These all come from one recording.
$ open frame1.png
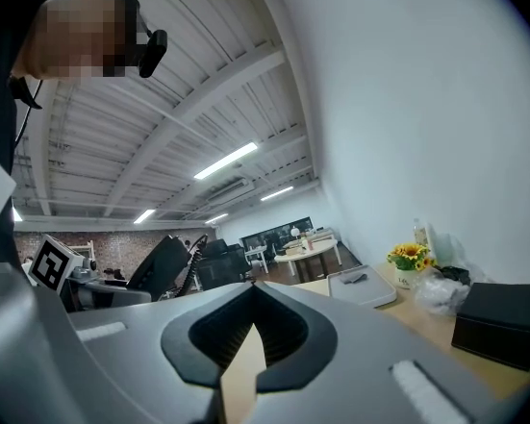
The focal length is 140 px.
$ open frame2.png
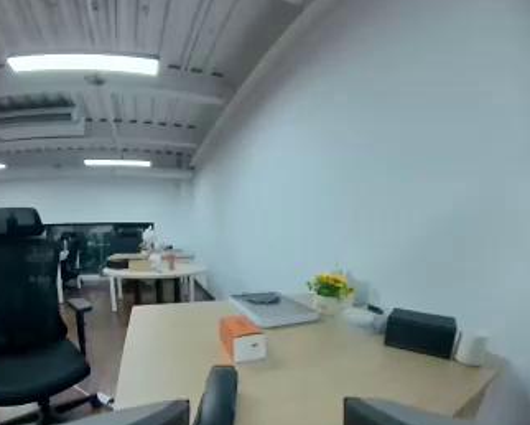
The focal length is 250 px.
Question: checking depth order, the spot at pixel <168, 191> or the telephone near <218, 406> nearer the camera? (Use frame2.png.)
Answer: The telephone near <218, 406> sits closer.

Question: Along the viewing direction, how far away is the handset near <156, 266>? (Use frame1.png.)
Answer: Approximately 0.2 m.

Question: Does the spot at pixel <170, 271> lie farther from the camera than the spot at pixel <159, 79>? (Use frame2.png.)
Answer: Nope.

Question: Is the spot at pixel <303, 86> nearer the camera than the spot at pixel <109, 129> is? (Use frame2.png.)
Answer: Yep.

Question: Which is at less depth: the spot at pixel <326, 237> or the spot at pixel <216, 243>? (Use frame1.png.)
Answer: The spot at pixel <216, 243> sits closer.

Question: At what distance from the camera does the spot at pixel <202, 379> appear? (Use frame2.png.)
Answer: Maybe 0.4 m.

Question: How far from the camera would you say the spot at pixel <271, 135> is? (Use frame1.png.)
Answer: It's about 2.8 m away.

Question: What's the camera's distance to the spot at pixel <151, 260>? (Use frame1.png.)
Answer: Around 0.2 m.

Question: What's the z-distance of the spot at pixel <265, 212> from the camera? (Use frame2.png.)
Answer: The spot at pixel <265, 212> sits about 2.1 m away.

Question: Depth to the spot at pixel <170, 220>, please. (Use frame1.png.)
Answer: Somewhere near 4.6 m.

